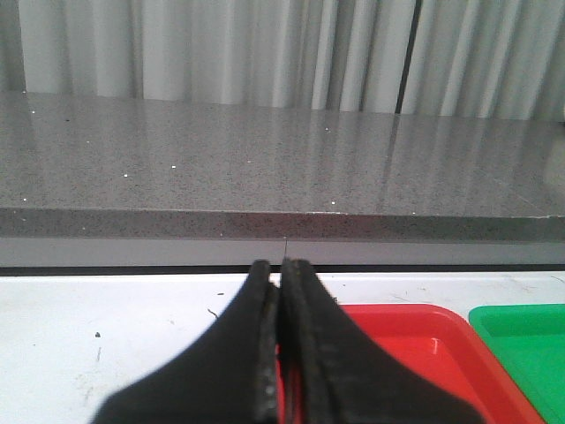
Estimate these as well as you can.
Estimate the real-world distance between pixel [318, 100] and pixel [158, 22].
0.449m
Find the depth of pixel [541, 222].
0.618m
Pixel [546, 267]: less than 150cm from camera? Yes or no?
Yes
